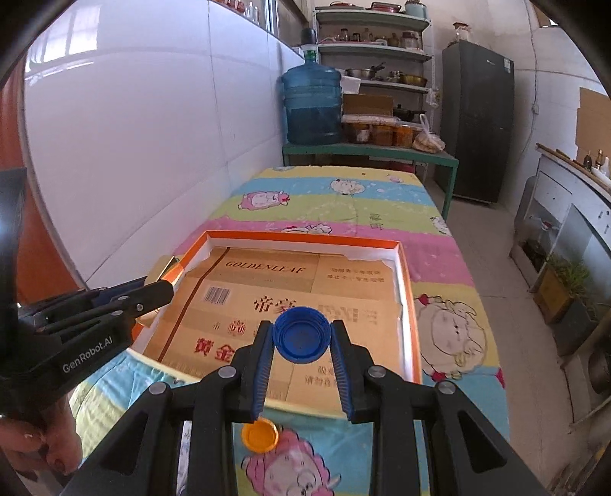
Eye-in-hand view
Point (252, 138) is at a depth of 26.2 in.
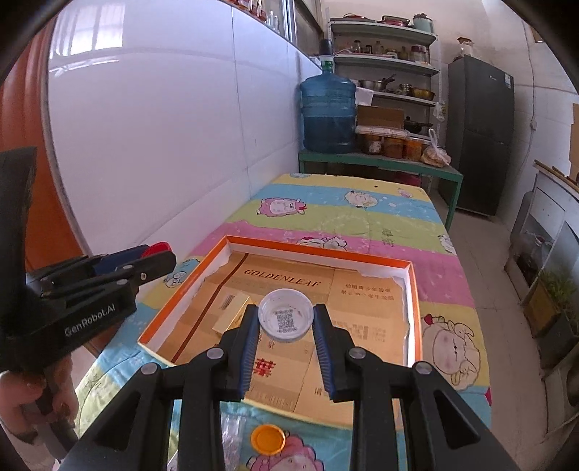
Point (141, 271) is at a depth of 5.1 in.
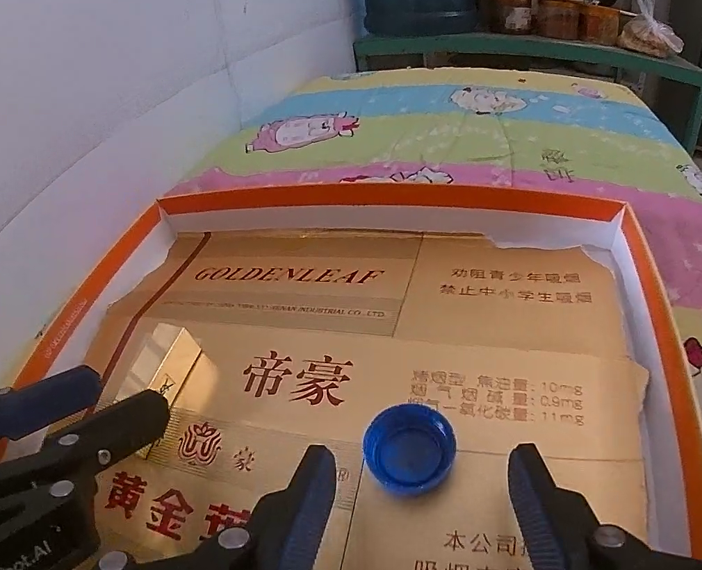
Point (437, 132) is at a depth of 14.6 in.
